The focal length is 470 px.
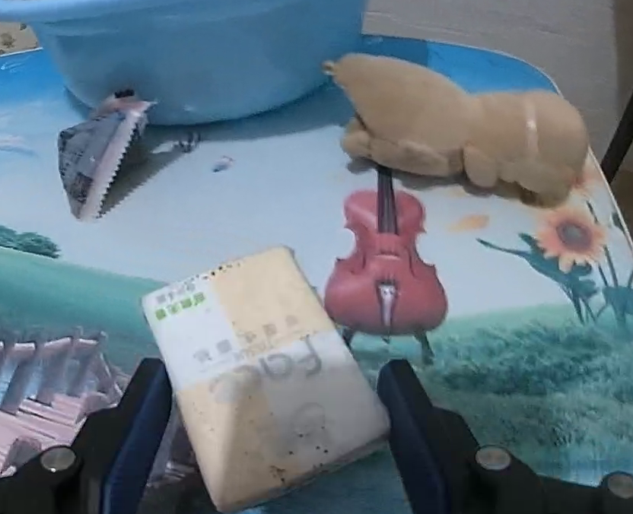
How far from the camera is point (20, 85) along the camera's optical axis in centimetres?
29.4

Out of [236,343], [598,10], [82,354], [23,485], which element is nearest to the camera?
[23,485]

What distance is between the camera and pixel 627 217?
3.062 feet

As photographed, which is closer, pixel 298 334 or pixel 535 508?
pixel 535 508

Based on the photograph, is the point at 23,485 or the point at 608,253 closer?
the point at 23,485

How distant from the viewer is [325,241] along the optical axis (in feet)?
0.619

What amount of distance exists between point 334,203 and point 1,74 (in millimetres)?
326

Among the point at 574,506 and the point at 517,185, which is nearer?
the point at 574,506

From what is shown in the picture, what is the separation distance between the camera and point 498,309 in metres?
0.167

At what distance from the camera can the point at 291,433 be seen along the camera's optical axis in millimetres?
103

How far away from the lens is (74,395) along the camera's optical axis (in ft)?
0.466

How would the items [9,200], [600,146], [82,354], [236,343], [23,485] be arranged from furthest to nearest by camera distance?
[600,146] → [9,200] → [82,354] → [236,343] → [23,485]

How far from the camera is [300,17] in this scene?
189 mm

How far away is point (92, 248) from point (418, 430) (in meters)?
0.157

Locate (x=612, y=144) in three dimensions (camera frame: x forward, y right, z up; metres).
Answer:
(0.776, 0.593, 0.216)

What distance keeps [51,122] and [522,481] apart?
30.2 cm

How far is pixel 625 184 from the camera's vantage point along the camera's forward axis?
3.228 feet

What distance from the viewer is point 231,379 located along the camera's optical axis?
0.109 meters

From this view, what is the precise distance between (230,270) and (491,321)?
9.8 centimetres

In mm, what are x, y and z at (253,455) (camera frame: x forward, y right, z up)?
(99, -14, -45)

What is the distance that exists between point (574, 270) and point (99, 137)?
218mm

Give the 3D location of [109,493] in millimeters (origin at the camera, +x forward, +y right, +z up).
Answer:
(68, -35, -42)

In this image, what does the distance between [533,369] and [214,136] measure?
18.6cm
